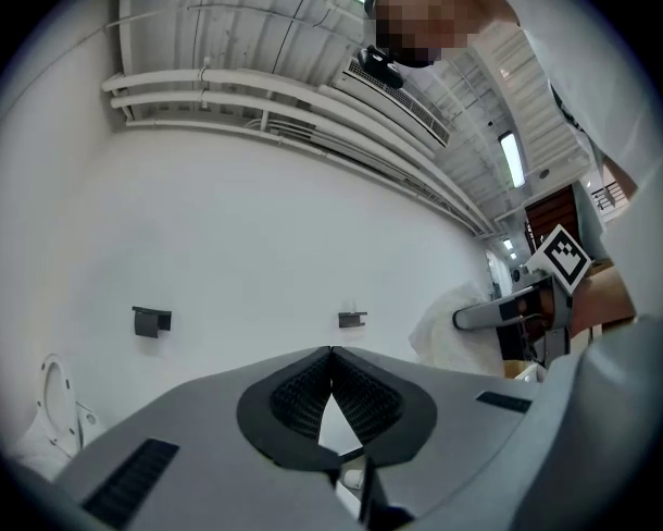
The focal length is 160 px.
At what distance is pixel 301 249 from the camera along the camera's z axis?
116.2 cm

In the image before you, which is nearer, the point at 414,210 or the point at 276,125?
the point at 276,125

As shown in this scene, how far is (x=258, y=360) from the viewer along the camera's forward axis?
0.808 meters

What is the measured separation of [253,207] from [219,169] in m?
0.476

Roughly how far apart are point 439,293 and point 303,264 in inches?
71.04

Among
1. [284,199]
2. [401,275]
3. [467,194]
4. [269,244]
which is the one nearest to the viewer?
[269,244]

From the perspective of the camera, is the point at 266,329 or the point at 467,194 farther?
the point at 467,194

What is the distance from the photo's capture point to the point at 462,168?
2.035m

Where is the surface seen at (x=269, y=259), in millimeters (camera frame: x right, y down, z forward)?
(-409, -40, 1028)

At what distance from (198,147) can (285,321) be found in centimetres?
162.7

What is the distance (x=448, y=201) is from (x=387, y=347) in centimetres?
277.3

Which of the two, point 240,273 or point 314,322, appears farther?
point 314,322

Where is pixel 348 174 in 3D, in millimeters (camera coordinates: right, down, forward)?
(193, -1022, 1703)

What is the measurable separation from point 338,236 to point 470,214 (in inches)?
119.74

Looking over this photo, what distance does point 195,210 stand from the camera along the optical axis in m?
0.877

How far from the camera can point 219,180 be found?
1014 millimetres

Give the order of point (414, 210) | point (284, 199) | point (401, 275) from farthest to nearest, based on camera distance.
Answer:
point (414, 210), point (401, 275), point (284, 199)

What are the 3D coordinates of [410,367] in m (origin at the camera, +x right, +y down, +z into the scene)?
(0.043, 0.055, 0.076)

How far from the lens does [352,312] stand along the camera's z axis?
114.7 cm

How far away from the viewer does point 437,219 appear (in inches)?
99.76

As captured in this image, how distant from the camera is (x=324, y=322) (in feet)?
3.515

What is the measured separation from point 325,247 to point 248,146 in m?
1.205

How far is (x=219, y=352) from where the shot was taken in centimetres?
72.6
